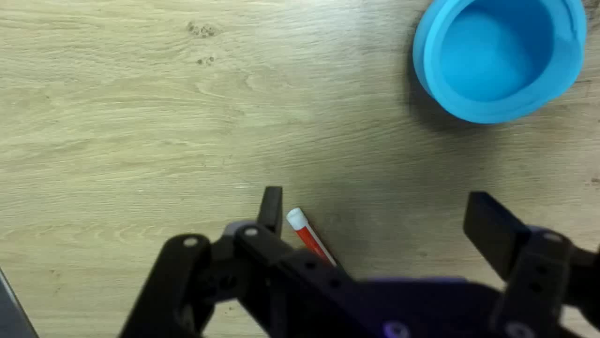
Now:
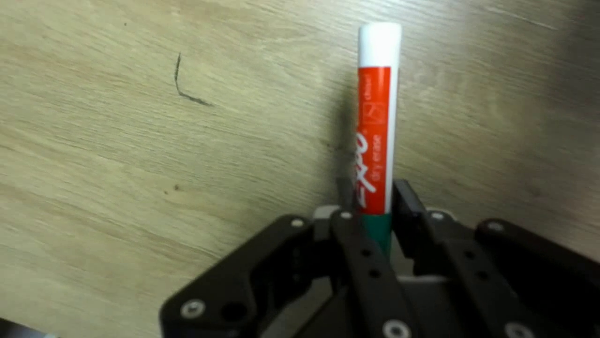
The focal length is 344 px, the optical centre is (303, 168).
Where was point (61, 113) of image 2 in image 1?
hidden
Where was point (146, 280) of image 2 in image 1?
out of view
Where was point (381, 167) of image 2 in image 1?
moved
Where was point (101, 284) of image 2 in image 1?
out of view
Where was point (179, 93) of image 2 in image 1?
hidden
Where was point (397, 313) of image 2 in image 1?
on the gripper
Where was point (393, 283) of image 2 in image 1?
on the gripper
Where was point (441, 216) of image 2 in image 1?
on the gripper
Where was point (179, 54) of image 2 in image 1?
hidden
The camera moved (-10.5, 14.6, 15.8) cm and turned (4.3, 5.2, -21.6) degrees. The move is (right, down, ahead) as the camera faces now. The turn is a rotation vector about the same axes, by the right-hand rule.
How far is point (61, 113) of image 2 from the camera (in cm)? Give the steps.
In image 1: hidden, so can't triangulate
Estimated depth ≈ 25.8 cm
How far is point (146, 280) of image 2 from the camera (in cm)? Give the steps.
In image 1: out of view, so can't triangulate
Estimated depth ≈ 29.8 cm
